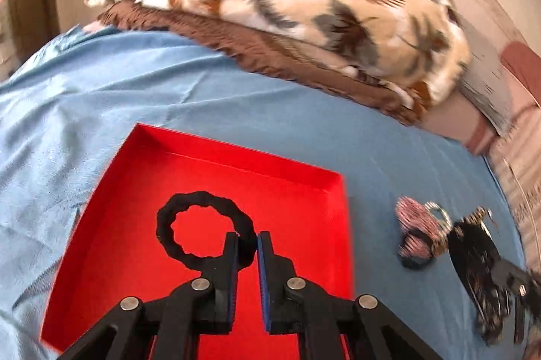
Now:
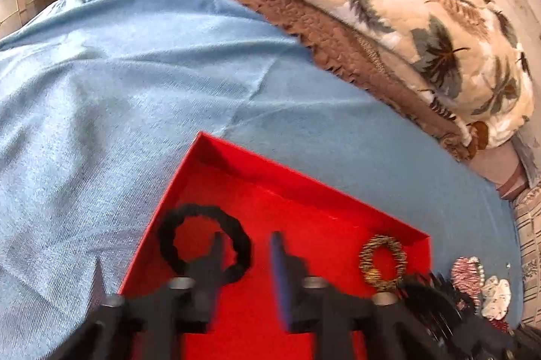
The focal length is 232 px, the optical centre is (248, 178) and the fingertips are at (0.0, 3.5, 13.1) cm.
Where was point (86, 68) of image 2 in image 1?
[68, 100]
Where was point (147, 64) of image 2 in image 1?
[110, 91]
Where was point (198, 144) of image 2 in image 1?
[135, 132]
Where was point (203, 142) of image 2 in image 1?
[140, 131]
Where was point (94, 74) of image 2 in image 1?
[74, 103]
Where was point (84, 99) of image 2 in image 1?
[68, 119]
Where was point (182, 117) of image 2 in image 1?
[133, 122]
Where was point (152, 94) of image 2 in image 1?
[113, 110]
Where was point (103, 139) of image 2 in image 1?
[83, 142]
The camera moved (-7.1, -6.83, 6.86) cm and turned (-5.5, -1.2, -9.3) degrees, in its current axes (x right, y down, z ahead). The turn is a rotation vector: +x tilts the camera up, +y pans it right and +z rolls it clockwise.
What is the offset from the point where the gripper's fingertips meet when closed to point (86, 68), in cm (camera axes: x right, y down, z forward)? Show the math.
In image 1: (68, 100)
Lens distortion: too large to triangulate
Estimated depth ≈ 17.9 cm
Right of the camera ≈ -17.2 cm
Down from the camera ≈ -11.6 cm
From the fingertips = (right, down, depth) - fingertips = (-17.2, -11.6, 17.9) - (0.0, 3.5, 13.1) = (-17.2, -15.1, 4.8) cm
Between the fingers? no
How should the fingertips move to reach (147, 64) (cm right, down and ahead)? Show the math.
In image 1: (110, 91)
Lens distortion: too large to triangulate
Estimated depth ≈ 20.8 cm
Right of the camera ≈ -10.7 cm
Down from the camera ≈ -12.2 cm
From the fingertips = (right, down, depth) - fingertips = (-10.7, -12.2, 20.8) - (0.0, 3.5, 13.1) = (-10.7, -15.7, 7.7) cm
Between the fingers? no
